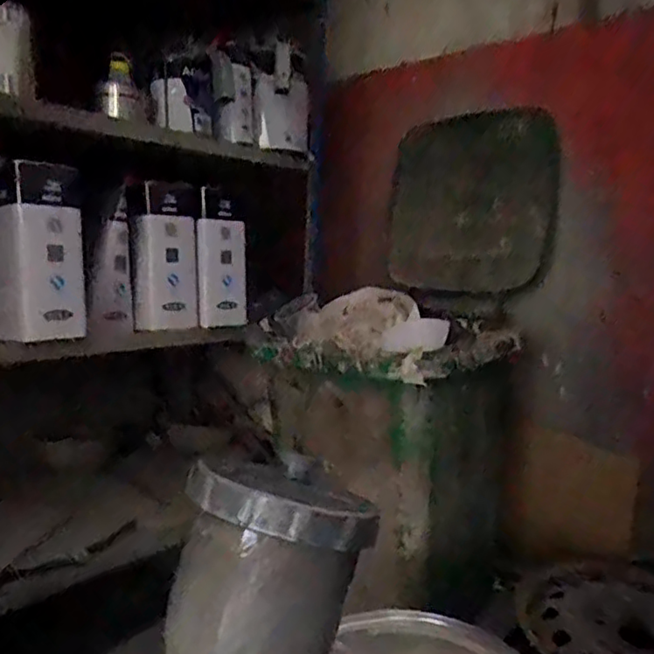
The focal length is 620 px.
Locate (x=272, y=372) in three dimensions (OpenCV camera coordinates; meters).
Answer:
(-0.089, 0.074, 1.018)

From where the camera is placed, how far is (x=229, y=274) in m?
1.14

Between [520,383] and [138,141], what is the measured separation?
0.77m

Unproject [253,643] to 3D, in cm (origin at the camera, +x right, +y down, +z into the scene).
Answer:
(-3.5, 15.0, 29.4)

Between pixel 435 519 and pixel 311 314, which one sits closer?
pixel 435 519

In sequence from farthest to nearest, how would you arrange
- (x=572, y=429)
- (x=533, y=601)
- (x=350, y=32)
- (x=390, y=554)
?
(x=350, y=32)
(x=572, y=429)
(x=533, y=601)
(x=390, y=554)

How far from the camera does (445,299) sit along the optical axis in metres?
1.28

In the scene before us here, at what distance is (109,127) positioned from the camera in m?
0.96

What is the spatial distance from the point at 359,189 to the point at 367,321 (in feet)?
1.42

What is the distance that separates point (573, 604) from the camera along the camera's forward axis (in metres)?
1.06

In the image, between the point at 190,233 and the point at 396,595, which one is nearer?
the point at 396,595

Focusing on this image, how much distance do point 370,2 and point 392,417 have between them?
0.92 metres

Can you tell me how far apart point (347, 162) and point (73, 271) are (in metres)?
0.65

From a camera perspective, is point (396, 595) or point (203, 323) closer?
point (396, 595)

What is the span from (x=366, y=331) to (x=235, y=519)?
777mm

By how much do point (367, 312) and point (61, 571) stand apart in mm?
677

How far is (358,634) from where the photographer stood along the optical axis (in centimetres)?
64.8

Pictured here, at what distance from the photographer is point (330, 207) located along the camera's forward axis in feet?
4.78

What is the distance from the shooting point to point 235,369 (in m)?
1.49

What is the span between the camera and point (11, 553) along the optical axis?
1.02 m

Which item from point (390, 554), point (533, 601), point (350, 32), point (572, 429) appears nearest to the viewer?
point (390, 554)

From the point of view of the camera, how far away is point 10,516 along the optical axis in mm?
1018

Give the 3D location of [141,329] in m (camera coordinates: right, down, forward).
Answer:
(-0.313, 0.004, 1.048)
